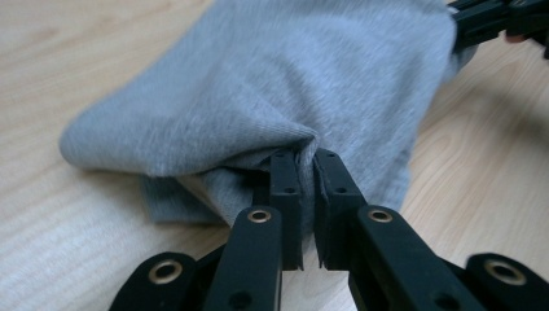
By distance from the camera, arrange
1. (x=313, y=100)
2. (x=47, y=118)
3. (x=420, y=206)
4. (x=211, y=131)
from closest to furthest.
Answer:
(x=211, y=131) < (x=313, y=100) < (x=47, y=118) < (x=420, y=206)

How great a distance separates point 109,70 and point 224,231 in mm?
130

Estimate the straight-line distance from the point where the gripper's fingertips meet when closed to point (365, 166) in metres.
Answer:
0.036

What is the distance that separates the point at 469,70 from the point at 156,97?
29.8 centimetres

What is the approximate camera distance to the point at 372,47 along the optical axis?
161 millimetres

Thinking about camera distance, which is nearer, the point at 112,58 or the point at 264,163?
the point at 264,163

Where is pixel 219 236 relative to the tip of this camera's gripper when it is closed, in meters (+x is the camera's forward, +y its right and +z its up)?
(0.012, -0.034, -0.028)

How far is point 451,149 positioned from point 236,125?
18.7 cm

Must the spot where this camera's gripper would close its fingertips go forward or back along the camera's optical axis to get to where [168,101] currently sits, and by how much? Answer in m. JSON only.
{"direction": "forward", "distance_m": 0.030}

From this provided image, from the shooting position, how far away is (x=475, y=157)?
21.4cm

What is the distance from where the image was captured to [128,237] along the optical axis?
5.04 inches

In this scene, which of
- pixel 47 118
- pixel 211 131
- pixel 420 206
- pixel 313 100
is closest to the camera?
pixel 211 131

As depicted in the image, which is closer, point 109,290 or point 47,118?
point 109,290

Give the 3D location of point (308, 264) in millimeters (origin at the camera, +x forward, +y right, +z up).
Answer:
(140, 17, -54)

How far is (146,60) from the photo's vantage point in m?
0.188

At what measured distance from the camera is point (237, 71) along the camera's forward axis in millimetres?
131

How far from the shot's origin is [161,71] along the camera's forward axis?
17.3cm

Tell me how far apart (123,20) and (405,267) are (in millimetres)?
236

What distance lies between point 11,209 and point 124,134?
0.071 meters

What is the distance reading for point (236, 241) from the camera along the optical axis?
0.205 ft

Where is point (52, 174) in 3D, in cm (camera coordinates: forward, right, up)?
(13.5, -10.8, -0.9)

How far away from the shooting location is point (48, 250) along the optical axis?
118 millimetres

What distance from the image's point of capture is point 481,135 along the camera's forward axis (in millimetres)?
230

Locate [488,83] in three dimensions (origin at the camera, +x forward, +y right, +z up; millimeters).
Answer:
(279, 214, 72)

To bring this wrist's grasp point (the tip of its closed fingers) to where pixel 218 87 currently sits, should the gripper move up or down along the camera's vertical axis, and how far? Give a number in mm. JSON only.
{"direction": "up", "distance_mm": 37}

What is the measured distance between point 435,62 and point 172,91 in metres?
0.153

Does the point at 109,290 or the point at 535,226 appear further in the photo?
the point at 535,226
